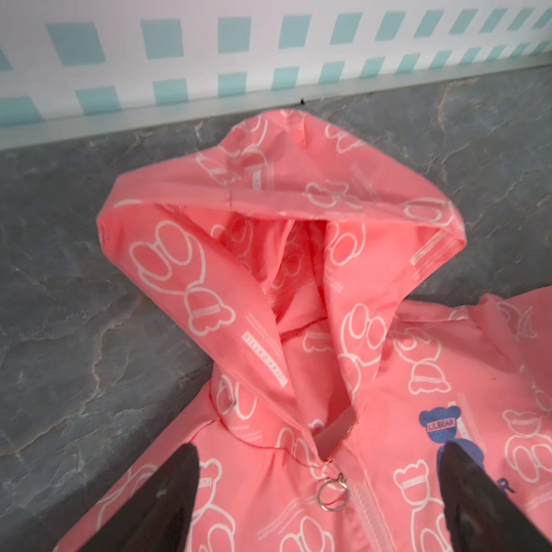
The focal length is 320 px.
- end effector aim correction toward the pink jacket: Left 27 mm and up 6 mm.
- axial distance tip to the pink jacket: 170 mm.
